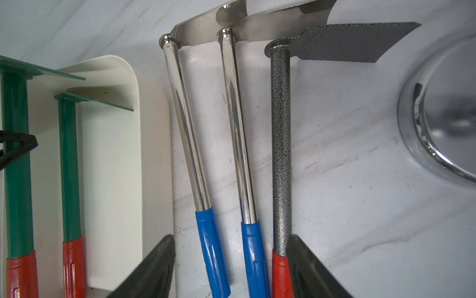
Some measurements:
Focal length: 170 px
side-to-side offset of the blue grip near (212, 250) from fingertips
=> left by 27 millimetres
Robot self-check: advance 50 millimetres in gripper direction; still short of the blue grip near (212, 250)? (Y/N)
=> Y
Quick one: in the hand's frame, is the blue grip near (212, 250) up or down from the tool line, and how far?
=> down by 124 millimetres
